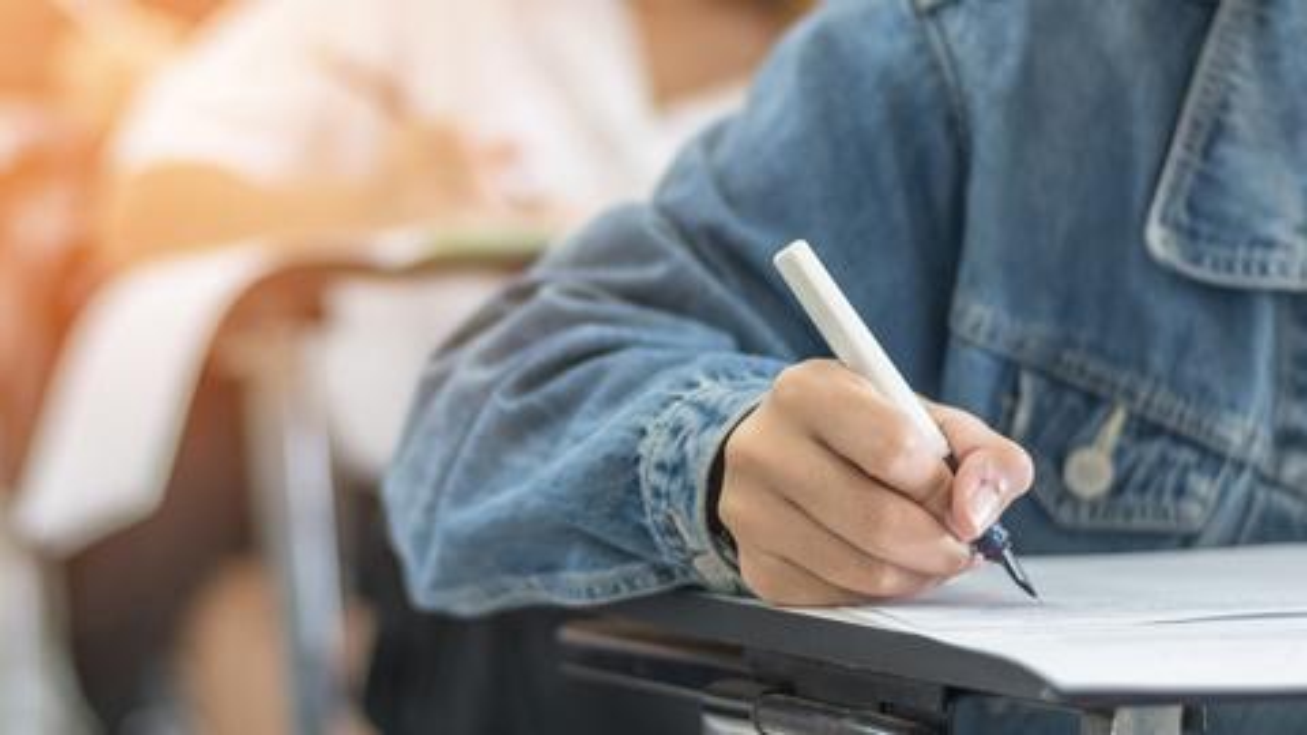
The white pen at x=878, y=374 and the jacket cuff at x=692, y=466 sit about 4.1 inches from each other.
